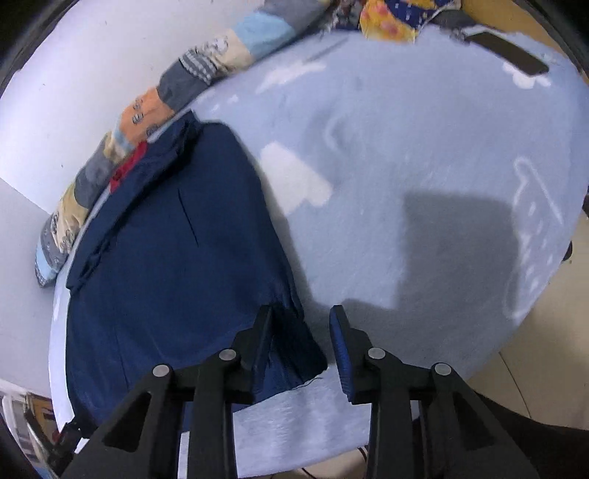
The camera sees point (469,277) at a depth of 5.0 inches.
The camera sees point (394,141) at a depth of 7.7 inches.
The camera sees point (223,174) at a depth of 9.4 inches.
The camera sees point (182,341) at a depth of 6.9 inches.
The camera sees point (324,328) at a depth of 6.0 inches.
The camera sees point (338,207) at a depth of 7.5 inches.
